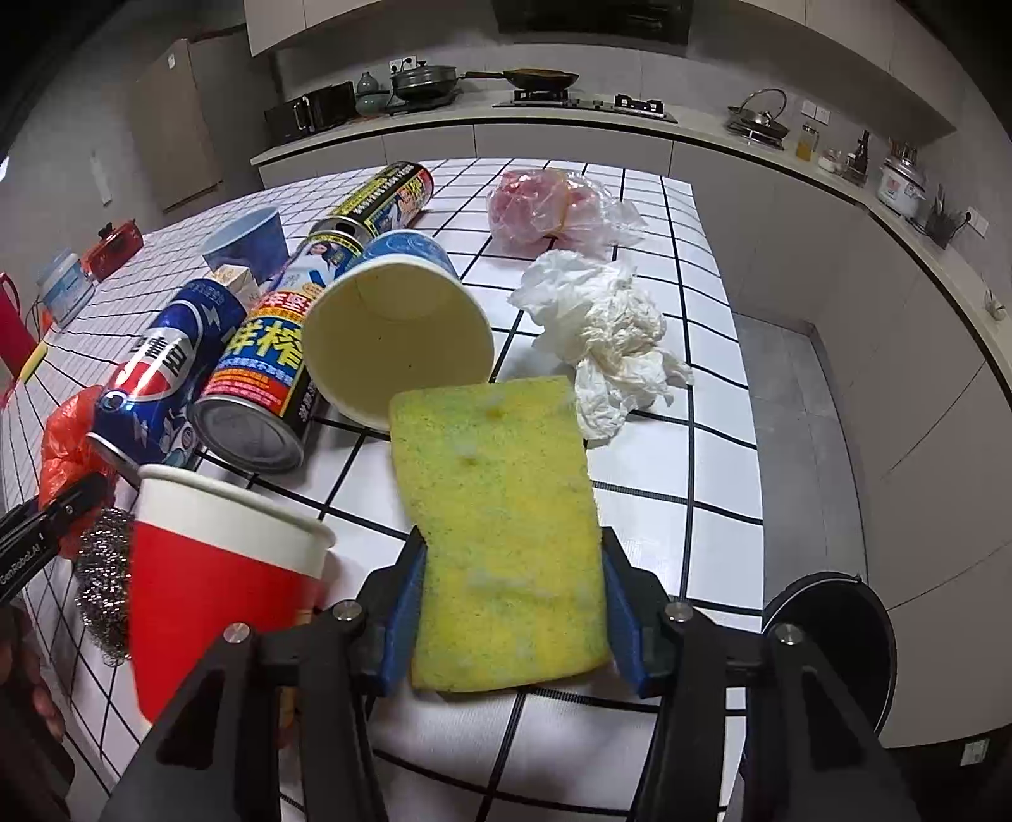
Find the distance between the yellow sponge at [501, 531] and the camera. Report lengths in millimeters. 110 mm
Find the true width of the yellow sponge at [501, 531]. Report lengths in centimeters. 5.1 cm
